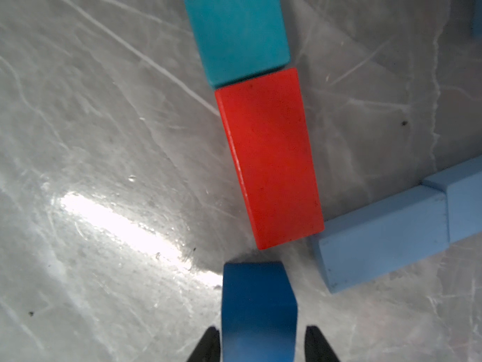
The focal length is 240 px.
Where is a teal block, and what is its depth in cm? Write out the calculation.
Position in the image: (238, 36)
Endpoints: (197, 45), (283, 19)
Size in pixels = √((283 − 197)² + (45 − 19)²) = 90 px
Physical size ≈ 2.9 cm
Depth = focal length × physical size / size in pixels = 240 × 2.9 / 90 = 7.7 cm
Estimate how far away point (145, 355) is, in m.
0.125
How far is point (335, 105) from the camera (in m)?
0.101
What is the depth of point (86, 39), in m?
0.083
